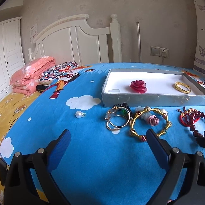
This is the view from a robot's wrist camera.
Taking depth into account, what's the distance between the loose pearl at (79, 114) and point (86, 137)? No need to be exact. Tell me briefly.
About 2 in apart.

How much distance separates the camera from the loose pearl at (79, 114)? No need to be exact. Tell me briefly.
Close to 7 in.

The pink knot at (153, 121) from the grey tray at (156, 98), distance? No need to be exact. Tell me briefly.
It comes to 2 in.

